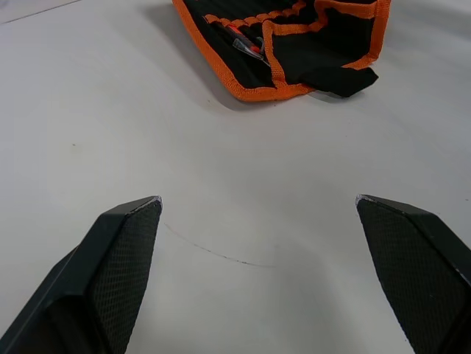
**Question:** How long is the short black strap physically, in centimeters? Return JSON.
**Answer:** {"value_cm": 5.3}

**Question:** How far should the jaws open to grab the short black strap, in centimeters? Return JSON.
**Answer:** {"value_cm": 1.9}

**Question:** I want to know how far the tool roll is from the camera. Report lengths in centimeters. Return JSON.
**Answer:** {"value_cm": 21.5}

